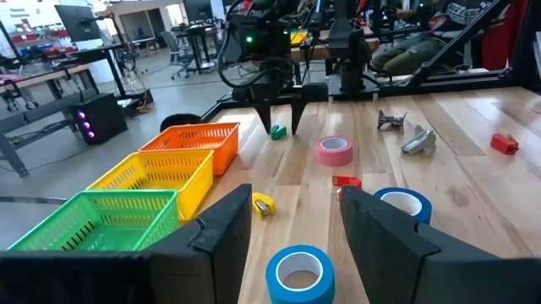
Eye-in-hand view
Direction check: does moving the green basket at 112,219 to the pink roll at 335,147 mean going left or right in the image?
Right
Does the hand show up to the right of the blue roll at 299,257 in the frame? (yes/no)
No
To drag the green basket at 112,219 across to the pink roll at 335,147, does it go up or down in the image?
Up
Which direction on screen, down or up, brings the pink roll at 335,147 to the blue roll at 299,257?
Down
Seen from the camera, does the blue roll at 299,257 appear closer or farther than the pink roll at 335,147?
Closer
